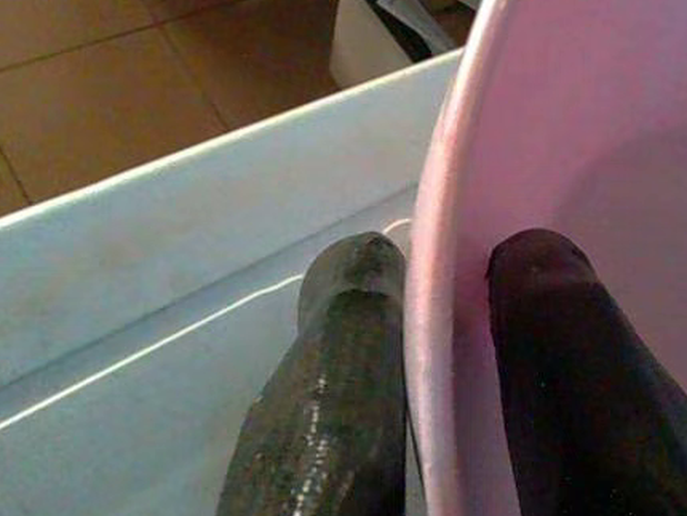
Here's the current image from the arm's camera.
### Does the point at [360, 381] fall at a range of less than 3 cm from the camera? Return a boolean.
False

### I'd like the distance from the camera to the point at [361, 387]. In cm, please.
~6.3 cm

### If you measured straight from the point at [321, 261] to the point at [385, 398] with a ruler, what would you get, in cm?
~2.2 cm

